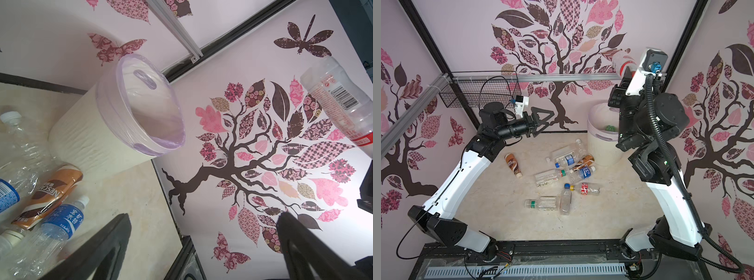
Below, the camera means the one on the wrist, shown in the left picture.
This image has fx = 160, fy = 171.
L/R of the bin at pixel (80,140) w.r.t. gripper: left
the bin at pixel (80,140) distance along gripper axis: 11 in
